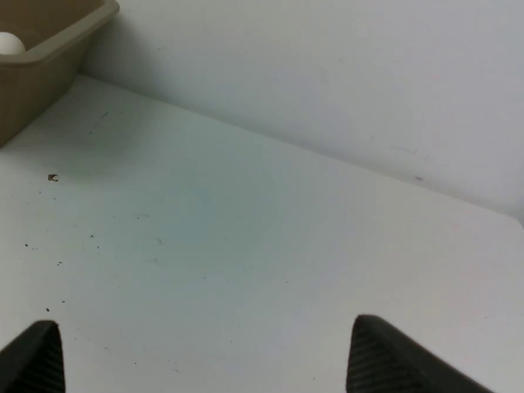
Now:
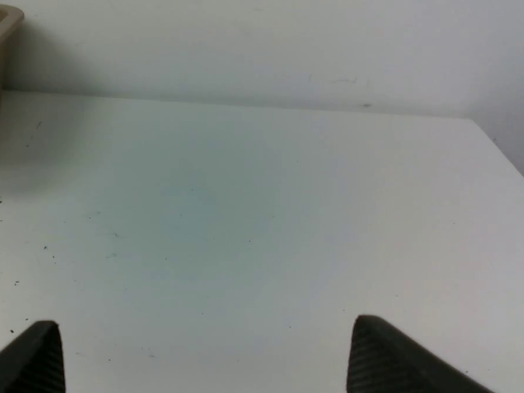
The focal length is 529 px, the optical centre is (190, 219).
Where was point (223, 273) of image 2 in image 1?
[255, 306]
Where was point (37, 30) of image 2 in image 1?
[126, 25]
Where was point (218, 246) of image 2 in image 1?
[255, 279]
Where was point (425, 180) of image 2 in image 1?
[464, 267]
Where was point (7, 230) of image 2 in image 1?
[57, 209]
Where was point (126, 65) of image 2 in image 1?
[200, 80]
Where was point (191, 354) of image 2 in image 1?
[212, 378]
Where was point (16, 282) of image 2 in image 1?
[58, 262]
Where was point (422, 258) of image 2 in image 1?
[449, 344]
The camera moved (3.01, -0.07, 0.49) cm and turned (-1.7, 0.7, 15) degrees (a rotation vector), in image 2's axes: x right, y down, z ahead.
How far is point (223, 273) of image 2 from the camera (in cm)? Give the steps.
Same point in image 1: (255, 306)
Lens distortion: small
Corrected for the turn = (255, 306) rotated by (1.7, -0.7, -15) degrees = (266, 271)
Parallax in x = 266 − 223 = 43 px
Pixels from centre = 266 − 190 = 76 px
Depth = (focal length × move right − pixels from centre × move ahead) / parallax = (529 × 3.01 − 76 × 0.49) / 43 = (1592.29 − 37.24) / 43 = 1555.05 / 43 = 36.2 cm
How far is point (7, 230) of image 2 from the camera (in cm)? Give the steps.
Same point in image 1: (57, 209)
Lens distortion: small
Corrected for the turn = (57, 209) rotated by (1.7, -0.7, -15) degrees = (50, 229)
Parallax in x = 50 − 7 = 43 px
Pixels from centre = 50 − 190 = -140 px
Depth = (focal length × move right − pixels from centre × move ahead) / parallax = (529 × 3.01 − (-140) × 0.49) / 43 = (1592.29 − (-68.6)) / 43 = 1660.89 / 43 = 38.6 cm
